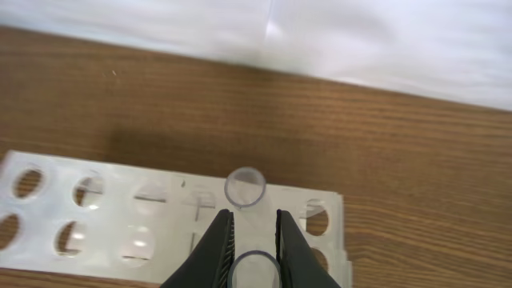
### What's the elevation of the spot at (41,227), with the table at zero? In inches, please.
2.6 inches

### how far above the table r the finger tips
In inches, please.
5.1 inches

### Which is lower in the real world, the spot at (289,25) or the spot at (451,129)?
the spot at (451,129)

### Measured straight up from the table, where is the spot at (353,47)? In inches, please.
1.9 inches

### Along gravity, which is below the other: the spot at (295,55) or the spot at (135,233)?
the spot at (295,55)

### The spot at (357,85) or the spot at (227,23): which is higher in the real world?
the spot at (227,23)

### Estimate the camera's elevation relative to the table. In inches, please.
9.1 inches

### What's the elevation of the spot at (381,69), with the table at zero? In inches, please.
1.1 inches

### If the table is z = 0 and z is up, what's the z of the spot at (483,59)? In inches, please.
2.4 inches

